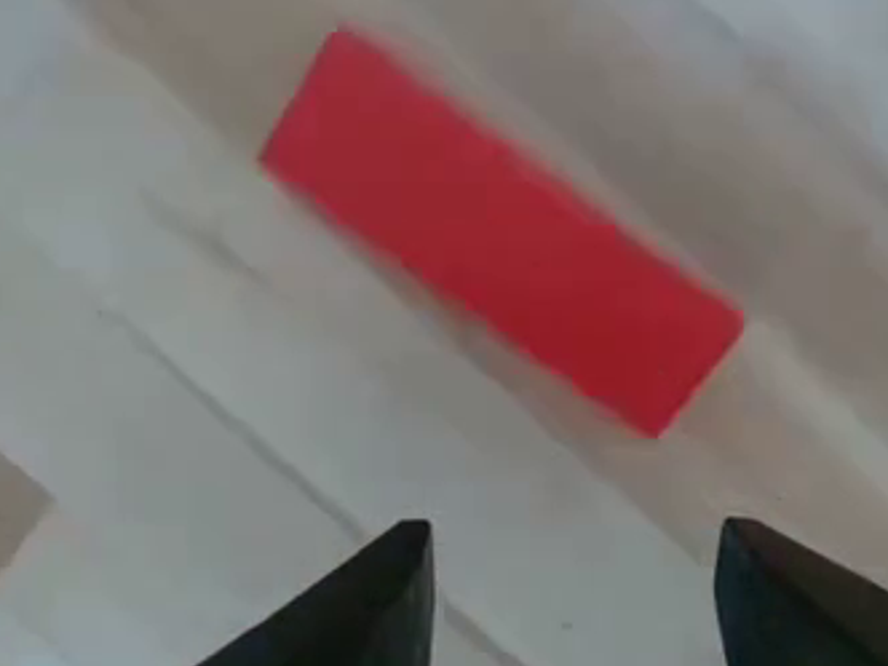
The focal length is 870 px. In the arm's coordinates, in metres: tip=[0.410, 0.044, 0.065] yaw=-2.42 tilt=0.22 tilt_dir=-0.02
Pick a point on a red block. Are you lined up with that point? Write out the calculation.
Red block: at (418, 180)
Spot straight below the gripper: (604, 435)
Offset right in the image ≈ -0.034 m
Offset up in the image ≈ 0.050 m
Image right, in the arm's axes = (cos(yaw), sin(yaw)) = (cos(-2.42), sin(-2.42)) = (-0.751, -0.661)
Image up, in the arm's axes = (-sin(yaw), cos(yaw)) = (0.661, -0.751)
Move = offset right × image right + offset up × image up = -0.034 × (-0.751, -0.661) + 0.050 × (0.661, -0.751) = (0.059, -0.015) m
Target = tip + move = (0.410, 0.044) + (0.059, -0.015) = (0.469, 0.029) m
Length of the move = √(0.059² + (-0.015)²) = 0.061 m
Lined up (within 0.02 m)? 0.061 ≥ 0.02, so no
